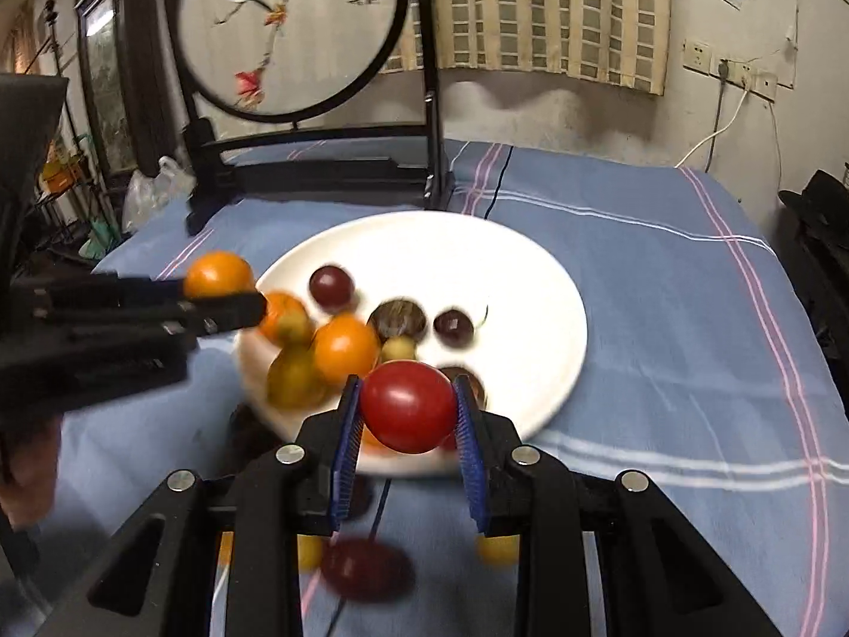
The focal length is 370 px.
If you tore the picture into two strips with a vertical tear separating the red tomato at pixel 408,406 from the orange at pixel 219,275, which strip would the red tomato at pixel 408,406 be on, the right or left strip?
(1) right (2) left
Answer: 1
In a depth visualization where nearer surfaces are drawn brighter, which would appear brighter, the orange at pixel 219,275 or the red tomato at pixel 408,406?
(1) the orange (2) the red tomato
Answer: 2
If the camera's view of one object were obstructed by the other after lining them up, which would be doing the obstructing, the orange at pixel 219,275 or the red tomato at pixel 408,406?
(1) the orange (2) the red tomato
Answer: 2
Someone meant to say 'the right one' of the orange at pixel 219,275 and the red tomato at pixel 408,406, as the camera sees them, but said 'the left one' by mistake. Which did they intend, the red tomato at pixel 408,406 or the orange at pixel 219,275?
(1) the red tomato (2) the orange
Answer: 1
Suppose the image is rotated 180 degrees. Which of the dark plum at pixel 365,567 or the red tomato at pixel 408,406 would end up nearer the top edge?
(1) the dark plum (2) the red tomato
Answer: 1
